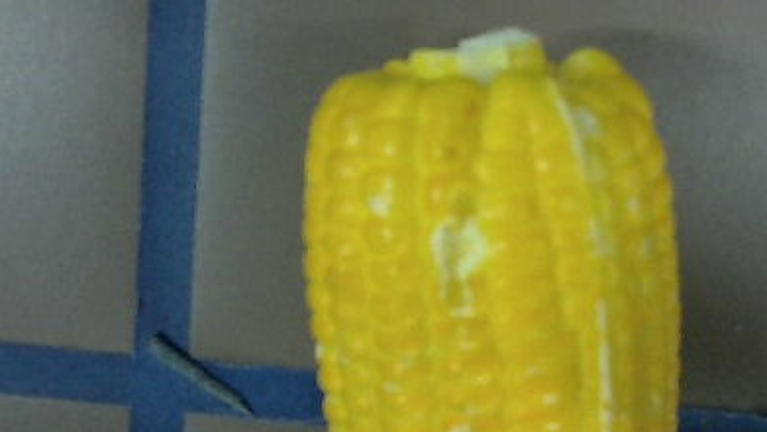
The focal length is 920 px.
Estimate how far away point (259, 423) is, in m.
0.182
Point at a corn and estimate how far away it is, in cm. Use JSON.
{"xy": [491, 230], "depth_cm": 11.5}
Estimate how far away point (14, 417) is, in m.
0.183
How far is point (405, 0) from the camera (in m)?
0.167
